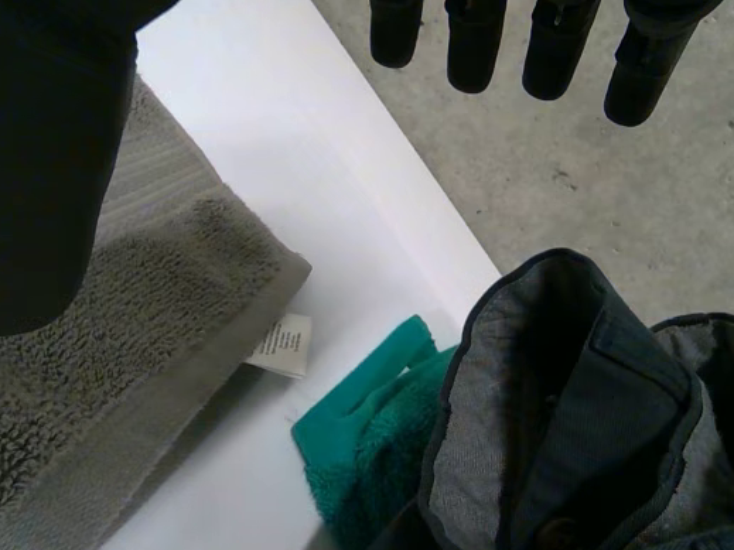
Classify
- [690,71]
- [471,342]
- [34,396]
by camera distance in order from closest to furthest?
[34,396]
[471,342]
[690,71]

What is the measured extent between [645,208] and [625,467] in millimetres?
462

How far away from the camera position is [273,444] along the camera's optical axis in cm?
23.9

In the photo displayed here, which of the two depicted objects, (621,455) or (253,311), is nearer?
(621,455)

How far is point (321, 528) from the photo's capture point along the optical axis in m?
0.234

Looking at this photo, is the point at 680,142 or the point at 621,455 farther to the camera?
the point at 680,142

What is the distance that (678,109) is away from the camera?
51.2 centimetres

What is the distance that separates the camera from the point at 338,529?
23.4cm

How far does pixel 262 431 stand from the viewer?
23.8cm

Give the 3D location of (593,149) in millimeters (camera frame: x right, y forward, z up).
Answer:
(227, 559, 126)

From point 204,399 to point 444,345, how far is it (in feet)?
0.841

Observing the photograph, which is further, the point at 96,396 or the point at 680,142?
the point at 680,142

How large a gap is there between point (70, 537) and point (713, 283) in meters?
0.594

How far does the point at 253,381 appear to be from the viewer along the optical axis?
0.820 ft

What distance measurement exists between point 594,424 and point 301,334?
13.9 centimetres

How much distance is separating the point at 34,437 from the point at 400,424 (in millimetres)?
148

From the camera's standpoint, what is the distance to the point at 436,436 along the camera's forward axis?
0.188m

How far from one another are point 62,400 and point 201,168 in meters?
0.161

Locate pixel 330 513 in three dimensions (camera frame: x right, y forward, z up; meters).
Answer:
(-0.016, 0.235, -0.102)

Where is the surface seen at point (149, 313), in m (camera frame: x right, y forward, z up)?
(-0.079, 0.201, -0.014)

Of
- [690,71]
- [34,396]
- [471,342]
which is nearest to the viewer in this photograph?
[34,396]

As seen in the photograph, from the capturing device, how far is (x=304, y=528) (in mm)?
229

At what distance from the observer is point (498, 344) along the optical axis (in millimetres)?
223
